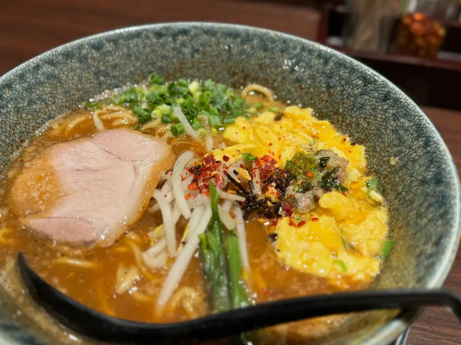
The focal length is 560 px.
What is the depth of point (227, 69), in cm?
28.9
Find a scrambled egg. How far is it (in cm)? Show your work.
Location: (335, 214)
Endpoints: (266, 112), (369, 281)
Size in pixels = √((369 − 266)² + (281 − 112)²) = 198 px
Physical size ≈ 7.7 cm
Distance from the camera = focal length × physical size ÷ size in pixels = 560 × 7.7 ÷ 198 = 21.8 cm
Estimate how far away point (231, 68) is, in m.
0.288
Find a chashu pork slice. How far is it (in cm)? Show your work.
Location: (90, 185)
Endpoints: (13, 212), (172, 155)
Size in pixels = √((172 − 13)² + (212 − 155)²) = 169 px
Physical size ≈ 6.9 cm
Distance from the camera = focal length × physical size ÷ size in pixels = 560 × 6.9 ÷ 169 = 22.9 cm
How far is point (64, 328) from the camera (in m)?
0.185
